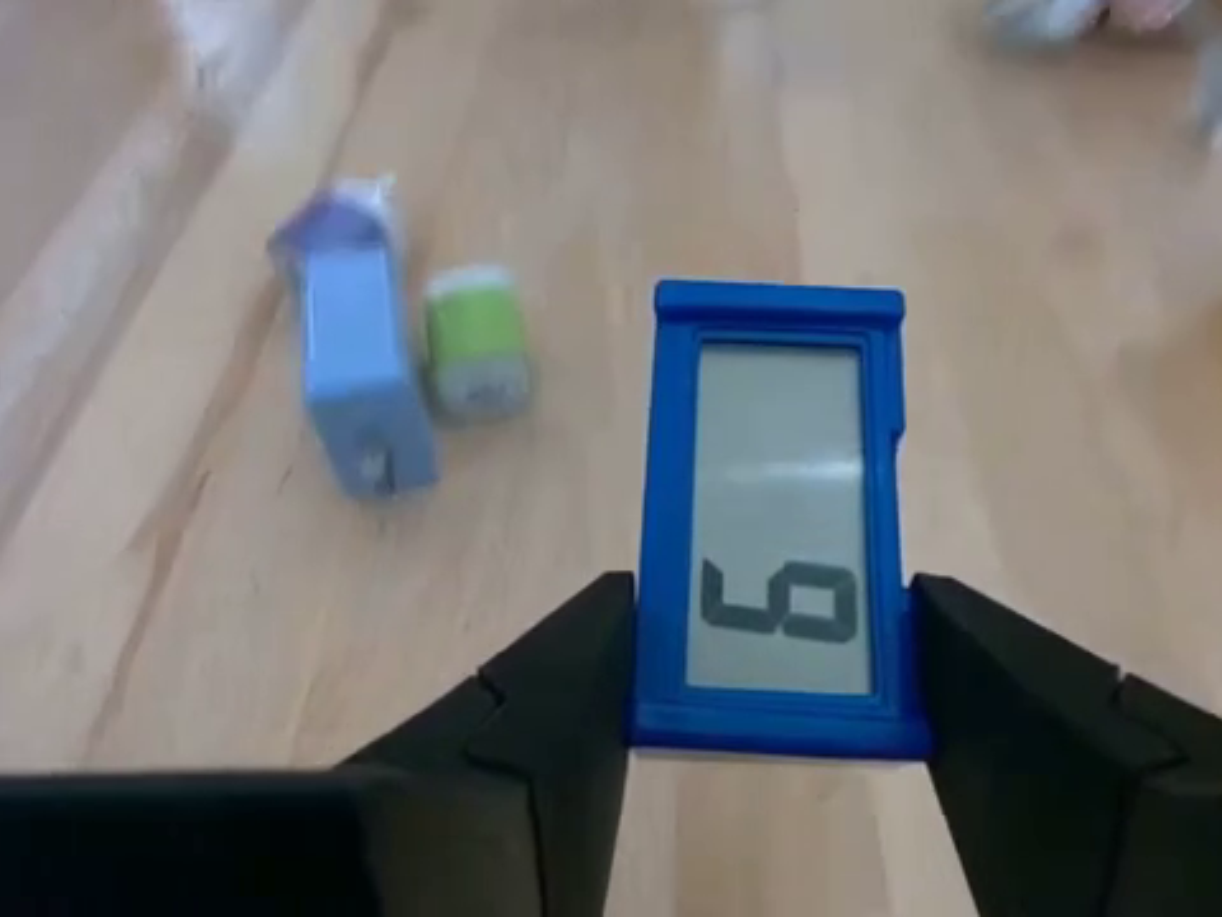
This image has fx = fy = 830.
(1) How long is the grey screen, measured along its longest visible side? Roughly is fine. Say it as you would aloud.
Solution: five centimetres
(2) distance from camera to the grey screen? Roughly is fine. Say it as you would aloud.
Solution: ten centimetres
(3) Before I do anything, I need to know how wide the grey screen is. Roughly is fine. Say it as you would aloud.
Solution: two centimetres
